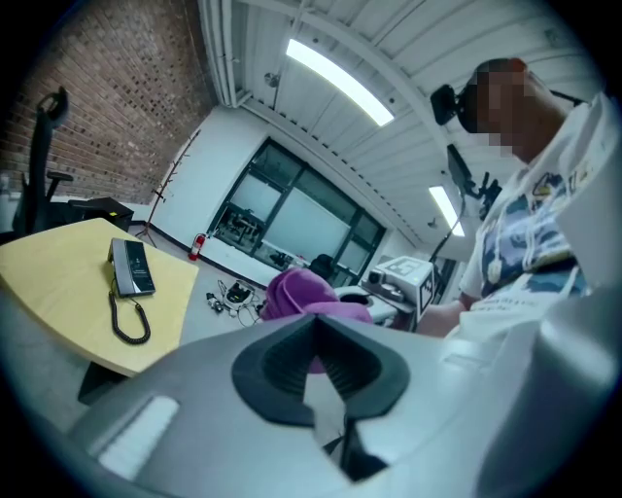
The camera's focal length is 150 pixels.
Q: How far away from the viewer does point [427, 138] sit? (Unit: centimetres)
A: About 120.3 cm
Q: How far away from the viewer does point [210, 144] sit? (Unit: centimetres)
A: About 188.1 cm
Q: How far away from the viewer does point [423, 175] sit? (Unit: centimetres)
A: About 173.1 cm
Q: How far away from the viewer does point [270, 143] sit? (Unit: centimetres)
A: About 248.0 cm
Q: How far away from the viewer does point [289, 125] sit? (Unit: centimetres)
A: About 213.8 cm
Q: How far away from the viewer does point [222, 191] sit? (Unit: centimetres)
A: About 211.1 cm
